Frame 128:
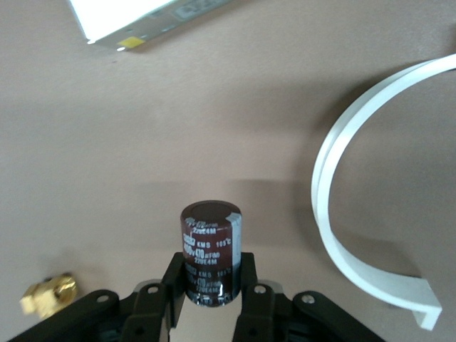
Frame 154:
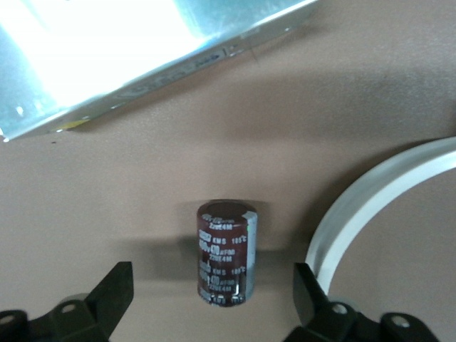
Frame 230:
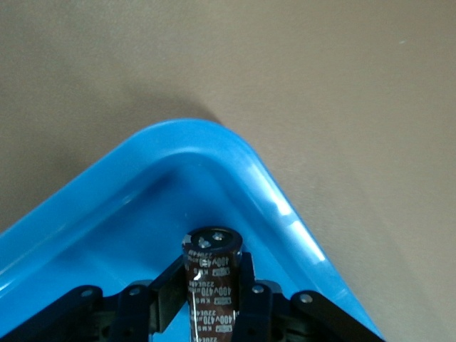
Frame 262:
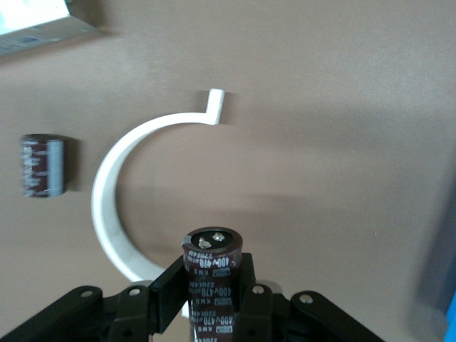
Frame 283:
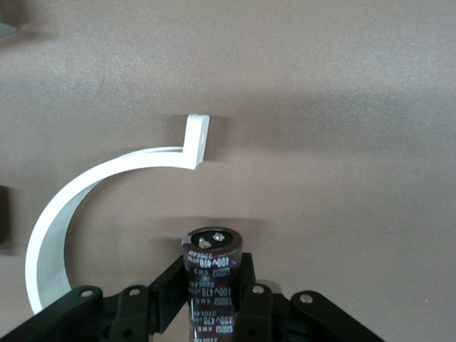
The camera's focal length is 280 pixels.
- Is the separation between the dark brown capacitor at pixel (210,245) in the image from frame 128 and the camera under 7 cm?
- no
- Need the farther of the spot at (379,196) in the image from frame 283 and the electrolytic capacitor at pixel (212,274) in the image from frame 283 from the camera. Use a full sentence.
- Of the pair the spot at (379,196) in the image from frame 283 and the electrolytic capacitor at pixel (212,274) in the image from frame 283, the one farther out is the spot at (379,196) in the image from frame 283.
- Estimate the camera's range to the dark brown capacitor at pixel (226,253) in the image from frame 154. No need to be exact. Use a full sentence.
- Relative to the camera, the dark brown capacitor at pixel (226,253) in the image from frame 154 sits at a depth of 13 cm.
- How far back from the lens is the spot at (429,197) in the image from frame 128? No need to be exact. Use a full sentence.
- From the lens, the spot at (429,197) in the image from frame 128 is about 19 cm away.
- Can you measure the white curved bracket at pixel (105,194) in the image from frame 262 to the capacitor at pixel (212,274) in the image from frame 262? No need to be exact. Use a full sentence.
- Going straight from the white curved bracket at pixel (105,194) in the image from frame 262 to the capacitor at pixel (212,274) in the image from frame 262 covers 14 cm.
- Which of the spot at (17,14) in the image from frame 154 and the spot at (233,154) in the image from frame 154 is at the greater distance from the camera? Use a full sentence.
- Ranking the spot at (17,14) in the image from frame 154 and the spot at (233,154) in the image from frame 154 by depth, the farther comes out as the spot at (233,154) in the image from frame 154.
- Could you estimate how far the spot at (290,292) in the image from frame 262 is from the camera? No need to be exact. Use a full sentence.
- The distance between the lens and the spot at (290,292) in the image from frame 262 is 27 cm.
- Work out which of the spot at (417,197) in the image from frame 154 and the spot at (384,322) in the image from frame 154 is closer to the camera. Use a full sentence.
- Measured from the camera, the closer of the spot at (417,197) in the image from frame 154 and the spot at (384,322) in the image from frame 154 is the spot at (384,322) in the image from frame 154.
